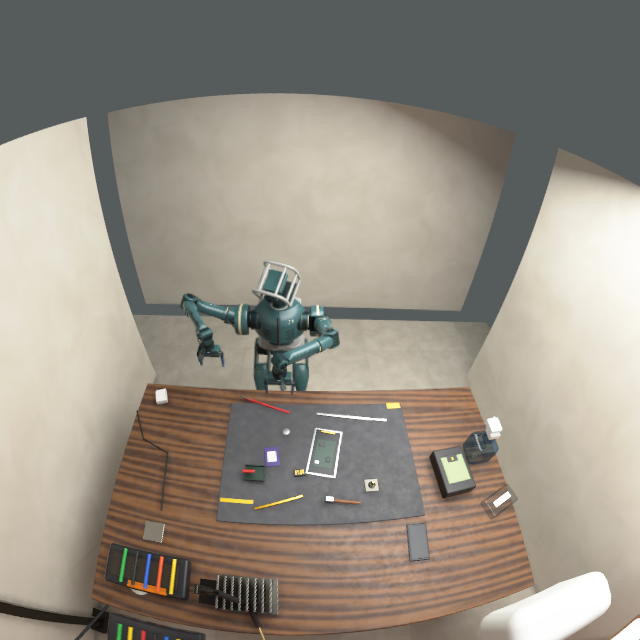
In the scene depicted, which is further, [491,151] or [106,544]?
[491,151]

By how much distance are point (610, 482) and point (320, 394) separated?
1841 mm

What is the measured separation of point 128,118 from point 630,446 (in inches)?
173.76

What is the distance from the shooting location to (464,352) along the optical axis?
329.7 centimetres

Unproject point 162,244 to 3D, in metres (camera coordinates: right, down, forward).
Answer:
(-1.695, -0.812, 3.108)

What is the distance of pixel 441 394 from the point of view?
1.903 meters

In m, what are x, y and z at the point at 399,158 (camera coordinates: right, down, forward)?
(0.740, -1.502, 2.668)

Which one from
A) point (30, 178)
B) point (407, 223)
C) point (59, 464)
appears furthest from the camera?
point (407, 223)

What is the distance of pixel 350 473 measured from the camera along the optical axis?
147.0 cm

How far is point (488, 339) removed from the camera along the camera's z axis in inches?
102.66

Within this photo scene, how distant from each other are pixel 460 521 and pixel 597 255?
165.6 centimetres

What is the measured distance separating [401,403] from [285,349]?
0.803 meters

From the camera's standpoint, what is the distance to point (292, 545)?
1.179 m

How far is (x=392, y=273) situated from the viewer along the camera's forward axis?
137.61 inches

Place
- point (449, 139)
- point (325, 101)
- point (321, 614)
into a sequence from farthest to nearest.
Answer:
1. point (449, 139)
2. point (325, 101)
3. point (321, 614)

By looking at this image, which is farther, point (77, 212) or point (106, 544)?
point (77, 212)

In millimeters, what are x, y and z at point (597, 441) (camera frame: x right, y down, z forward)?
(1600, 701, 1267)

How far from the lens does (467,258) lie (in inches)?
133.35

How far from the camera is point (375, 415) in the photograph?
175.3 centimetres

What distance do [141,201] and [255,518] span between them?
3.014m

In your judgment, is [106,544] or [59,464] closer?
[106,544]

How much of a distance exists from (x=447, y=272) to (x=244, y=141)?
2.593m

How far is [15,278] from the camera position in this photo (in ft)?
3.315
